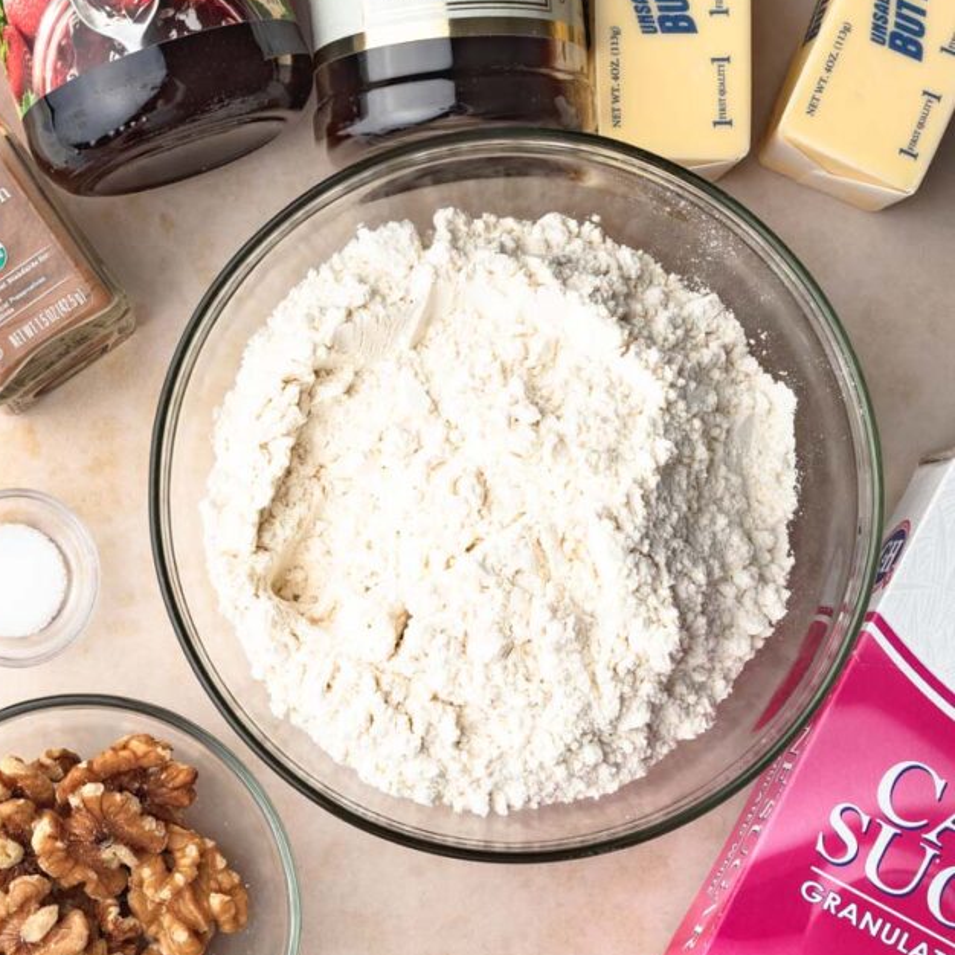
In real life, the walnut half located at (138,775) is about 30 mm long.
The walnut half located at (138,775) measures 19 mm across.
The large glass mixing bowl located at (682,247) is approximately 173 mm in width.
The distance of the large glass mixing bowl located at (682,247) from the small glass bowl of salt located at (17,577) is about 185 mm.
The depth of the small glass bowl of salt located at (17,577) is 538 mm.
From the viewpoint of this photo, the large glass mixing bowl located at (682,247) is 516 mm away.
